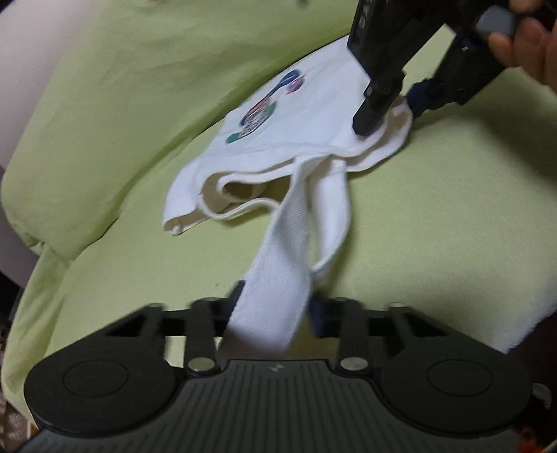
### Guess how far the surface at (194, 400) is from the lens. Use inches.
1.9 inches

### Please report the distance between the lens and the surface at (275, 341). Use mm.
103 millimeters

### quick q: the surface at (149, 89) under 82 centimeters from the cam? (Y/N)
Y

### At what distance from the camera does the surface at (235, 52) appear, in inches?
17.3 inches

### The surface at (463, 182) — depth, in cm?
13.2 centimeters

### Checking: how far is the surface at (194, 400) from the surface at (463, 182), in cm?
17.2 centimeters

